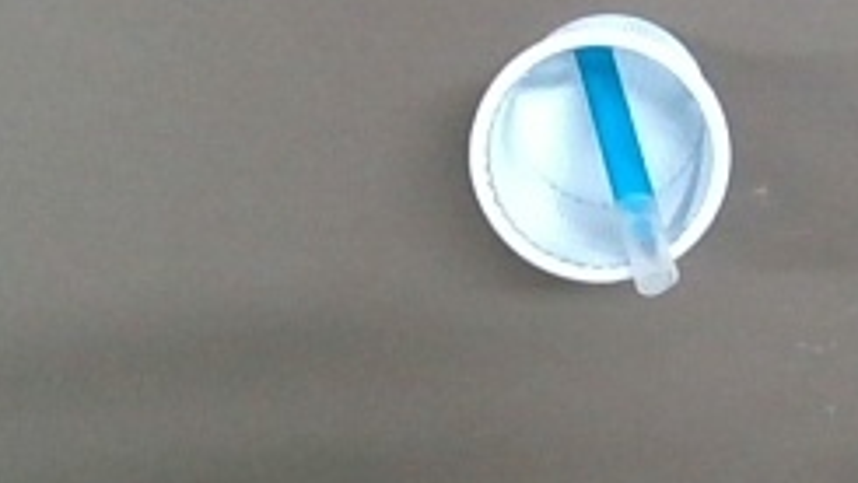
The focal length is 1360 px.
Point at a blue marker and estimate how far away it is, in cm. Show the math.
Position in the image: (653, 271)
Opposite edges: (588, 46), (660, 291)
Size in the image = √((660 - 588)² + (291 - 46)²) = 255 px
Real size ≈ 9.6 cm
Depth = focal length · real size / size in the image = 1360 · 9.6 / 255 = 51.2 cm
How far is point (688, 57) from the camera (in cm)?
55.1
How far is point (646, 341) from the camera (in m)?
0.592
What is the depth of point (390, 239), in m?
0.585
